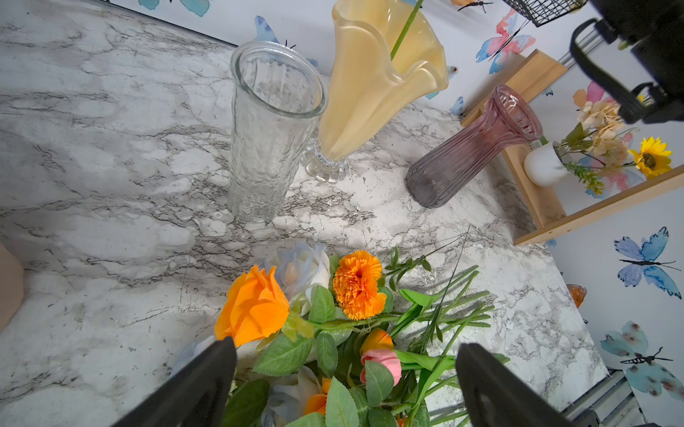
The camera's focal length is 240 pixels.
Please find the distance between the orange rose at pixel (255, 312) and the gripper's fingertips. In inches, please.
About 5.0 in straight-line.
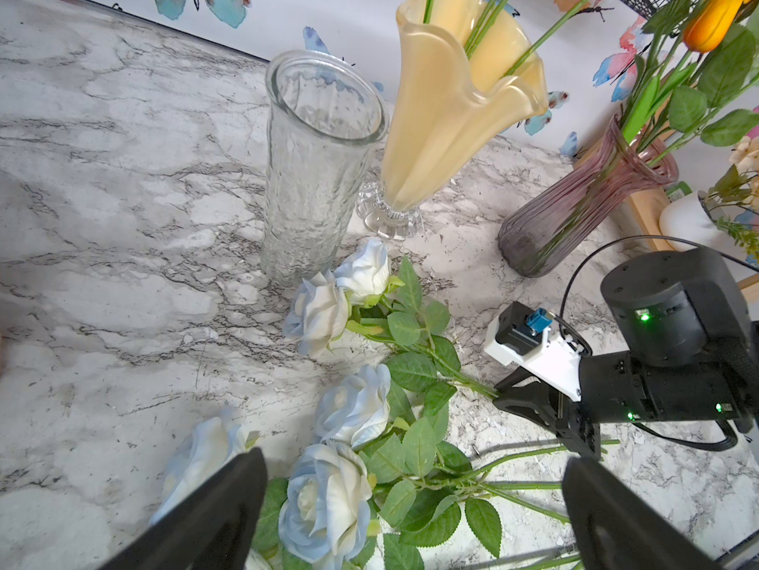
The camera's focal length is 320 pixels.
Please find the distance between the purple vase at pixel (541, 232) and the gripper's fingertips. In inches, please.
About 15.3 in straight-line.
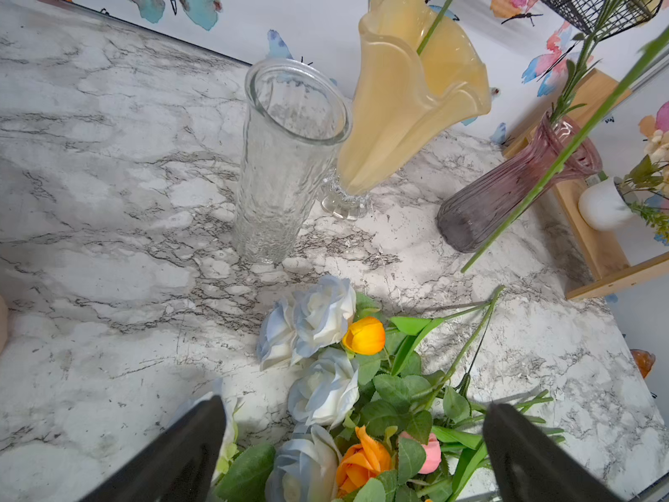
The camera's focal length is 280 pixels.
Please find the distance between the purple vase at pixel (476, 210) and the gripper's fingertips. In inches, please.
About 15.4 in straight-line.
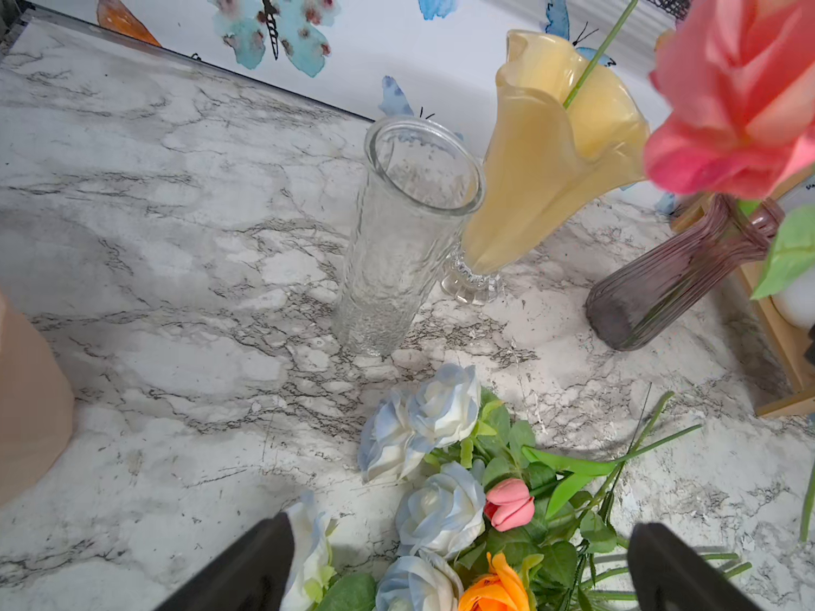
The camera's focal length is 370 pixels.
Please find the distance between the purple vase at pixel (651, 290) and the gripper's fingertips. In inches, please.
About 15.8 in straight-line.
